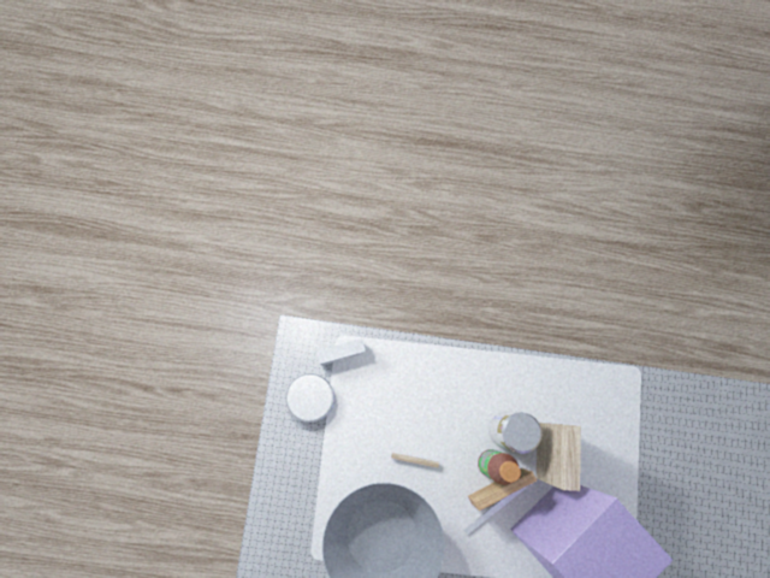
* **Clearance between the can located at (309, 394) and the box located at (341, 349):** 2 cm
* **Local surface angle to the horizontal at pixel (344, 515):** 62 degrees
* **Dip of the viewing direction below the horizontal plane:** 80 degrees
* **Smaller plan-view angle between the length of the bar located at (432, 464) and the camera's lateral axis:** 11 degrees
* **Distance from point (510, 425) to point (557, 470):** 10 cm
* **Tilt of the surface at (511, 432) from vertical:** 89 degrees
